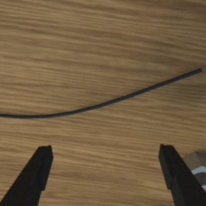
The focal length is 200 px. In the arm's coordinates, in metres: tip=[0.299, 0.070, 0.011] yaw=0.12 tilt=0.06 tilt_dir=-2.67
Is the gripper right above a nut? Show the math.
Nut: pixel (203, 165)
Spot straight below the gripper: (108, 113)
Error right in the image ≈ 0.085 m
Error up in the image ≈ -0.042 m
Image right, in the arm's axes = (cos(yaw), sin(yaw)) = (cos(0.12), sin(0.12)) = (0.993, 0.120)
Image up, in the arm's axes = (-sin(yaw), cos(yaw)) = (-0.120, 0.993)
Move = error right × image right + error up × image up = 0.085 × (0.993, 0.120) + (-0.042) × (-0.120, 0.993) = (0.089, -0.032) m
New position = tip + move = (0.299, 0.070) + (0.089, -0.032) = (0.388, 0.038) m
Length of the move = √(0.089² + (-0.032)²) = 0.095 m
Lined up (within 0.02 m)? 0.095 ≥ 0.02, so no
